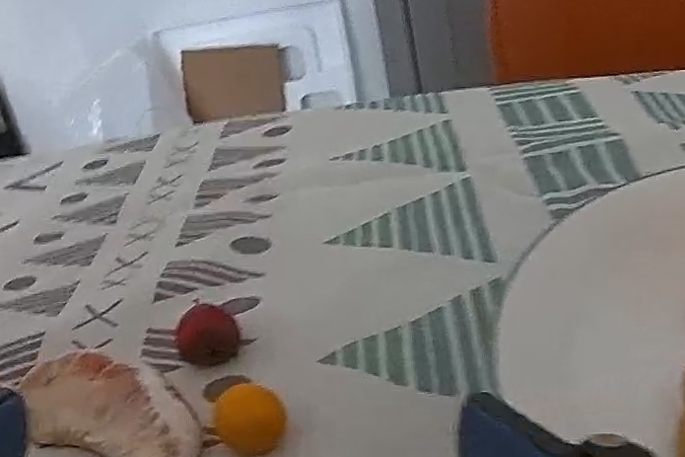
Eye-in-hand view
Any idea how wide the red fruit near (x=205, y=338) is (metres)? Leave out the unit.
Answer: 0.024
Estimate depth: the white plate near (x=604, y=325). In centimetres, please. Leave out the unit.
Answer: 21.6
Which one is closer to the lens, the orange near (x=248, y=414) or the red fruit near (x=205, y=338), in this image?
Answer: orange
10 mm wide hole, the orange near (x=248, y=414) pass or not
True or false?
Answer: false
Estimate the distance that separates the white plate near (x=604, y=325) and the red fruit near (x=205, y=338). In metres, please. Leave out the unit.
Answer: 0.142
